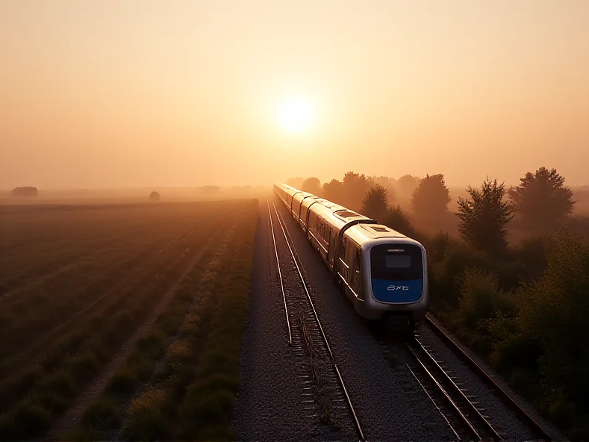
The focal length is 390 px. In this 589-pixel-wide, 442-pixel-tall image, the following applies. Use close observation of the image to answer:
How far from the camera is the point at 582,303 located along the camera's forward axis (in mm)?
11749

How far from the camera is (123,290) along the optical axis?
24356 millimetres

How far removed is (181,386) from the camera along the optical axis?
12445mm

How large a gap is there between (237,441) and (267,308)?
367 inches

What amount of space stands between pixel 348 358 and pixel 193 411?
5478 mm

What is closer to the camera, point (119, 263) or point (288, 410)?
point (288, 410)

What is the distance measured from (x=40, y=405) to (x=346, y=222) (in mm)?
14645

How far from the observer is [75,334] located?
17103 mm

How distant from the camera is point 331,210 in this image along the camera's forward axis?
2667 centimetres

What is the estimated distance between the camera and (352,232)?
17.9m

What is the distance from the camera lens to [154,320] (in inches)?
767

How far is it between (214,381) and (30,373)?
23.8 feet

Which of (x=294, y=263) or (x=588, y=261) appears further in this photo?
(x=294, y=263)

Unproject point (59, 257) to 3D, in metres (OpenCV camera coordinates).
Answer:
(-19.73, 3.05, 33.02)

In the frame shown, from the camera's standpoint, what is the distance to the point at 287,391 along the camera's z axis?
11514mm

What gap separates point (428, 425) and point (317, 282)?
1323cm

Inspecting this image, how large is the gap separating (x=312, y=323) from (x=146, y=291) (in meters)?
11.6

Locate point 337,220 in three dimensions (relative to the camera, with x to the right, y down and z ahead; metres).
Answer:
(2.43, -0.01, 22.02)

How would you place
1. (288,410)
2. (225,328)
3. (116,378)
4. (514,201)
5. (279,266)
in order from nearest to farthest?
(288,410) → (116,378) → (225,328) → (279,266) → (514,201)

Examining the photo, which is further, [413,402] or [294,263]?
[294,263]

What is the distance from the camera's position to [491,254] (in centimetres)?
3033

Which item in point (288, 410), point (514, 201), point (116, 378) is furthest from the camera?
point (514, 201)

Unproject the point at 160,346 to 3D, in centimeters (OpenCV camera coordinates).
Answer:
(-536, 503, 1570)
